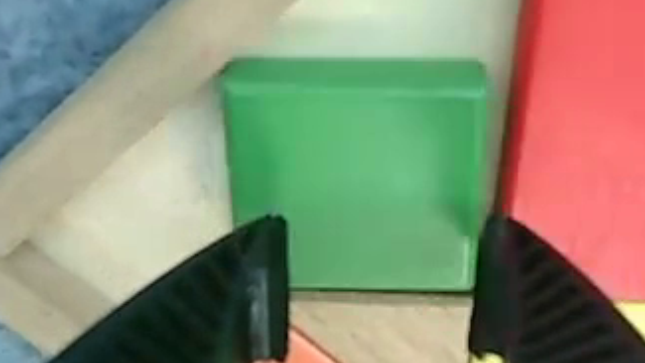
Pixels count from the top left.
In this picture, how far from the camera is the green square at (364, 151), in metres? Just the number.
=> 0.121
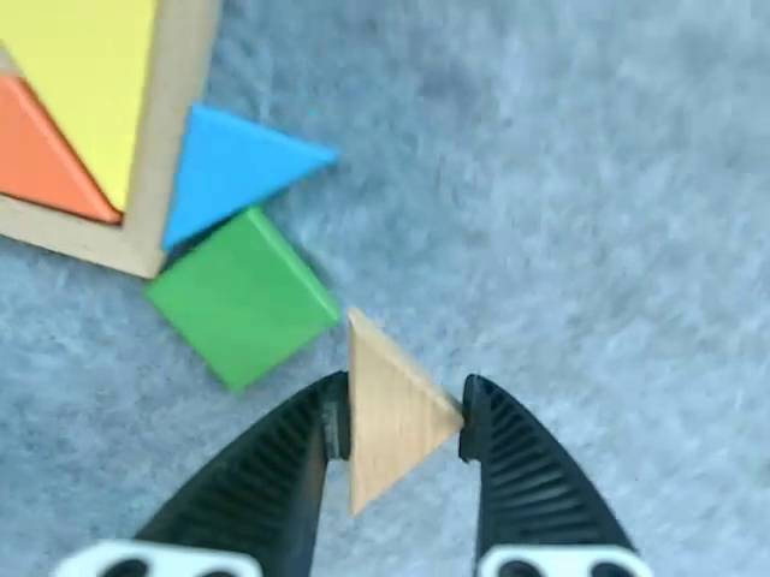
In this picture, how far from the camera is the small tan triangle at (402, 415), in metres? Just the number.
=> 0.115
